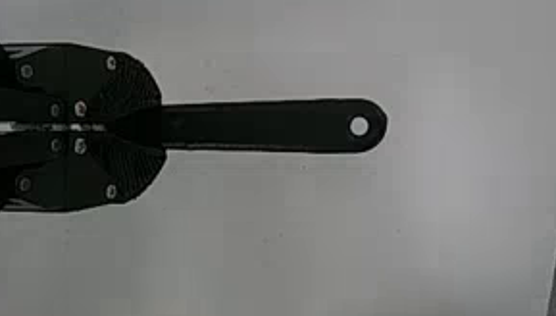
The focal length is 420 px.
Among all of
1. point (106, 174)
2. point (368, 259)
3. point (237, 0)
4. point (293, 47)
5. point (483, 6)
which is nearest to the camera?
point (106, 174)

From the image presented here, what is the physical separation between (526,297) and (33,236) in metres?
0.485

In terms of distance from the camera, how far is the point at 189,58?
27.0 centimetres

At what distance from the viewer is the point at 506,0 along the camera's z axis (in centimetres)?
31.6

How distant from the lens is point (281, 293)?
0.367m

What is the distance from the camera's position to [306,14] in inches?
10.99

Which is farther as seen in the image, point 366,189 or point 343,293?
point 343,293

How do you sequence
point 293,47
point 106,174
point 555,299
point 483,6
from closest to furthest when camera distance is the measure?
1. point 106,174
2. point 293,47
3. point 483,6
4. point 555,299

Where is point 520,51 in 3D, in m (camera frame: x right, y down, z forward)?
(0.204, -0.090, 0.337)

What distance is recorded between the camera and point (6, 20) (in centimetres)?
23.6

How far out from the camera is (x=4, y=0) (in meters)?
0.231

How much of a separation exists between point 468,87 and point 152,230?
27.4 centimetres

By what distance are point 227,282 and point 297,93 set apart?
0.164 m

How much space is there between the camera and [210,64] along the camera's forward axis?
0.276 m

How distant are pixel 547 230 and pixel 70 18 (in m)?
0.474

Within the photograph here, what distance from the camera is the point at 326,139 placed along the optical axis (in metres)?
0.185

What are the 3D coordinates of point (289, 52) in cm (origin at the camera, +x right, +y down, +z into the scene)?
(0.8, -7.3, 28.6)

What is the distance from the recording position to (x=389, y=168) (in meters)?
0.348

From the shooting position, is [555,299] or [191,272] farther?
[555,299]

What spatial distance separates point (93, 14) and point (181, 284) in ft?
0.681

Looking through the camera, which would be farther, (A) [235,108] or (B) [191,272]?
(B) [191,272]

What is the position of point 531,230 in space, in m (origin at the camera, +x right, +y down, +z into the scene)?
(0.262, 0.074, 0.425)

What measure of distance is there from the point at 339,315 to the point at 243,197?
0.161m
